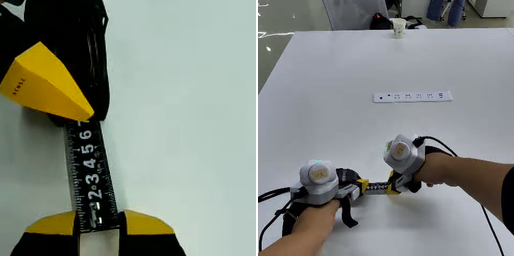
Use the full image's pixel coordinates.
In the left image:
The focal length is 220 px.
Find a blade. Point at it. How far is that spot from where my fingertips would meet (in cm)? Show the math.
Where the fingertips would meet: at (107, 203), depth ~ 12.5 cm
Blade: at (89, 169), depth ~ 12.0 cm
Forward = object depth - fingertip depth = 12.0 - 12.5 = -0.5 cm
Right of the fingertips ~ -1.0 cm
Down from the fingertips ~ -2.4 cm
Total distance = sqrt(forward**2 + right**2 + down**2) = sqrt((-0.5)**2 + (-1.0)**2 + (-2.4)**2) = 2.6 cm
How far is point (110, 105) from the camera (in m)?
0.17
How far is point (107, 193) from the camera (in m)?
0.11
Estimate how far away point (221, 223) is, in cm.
11.6
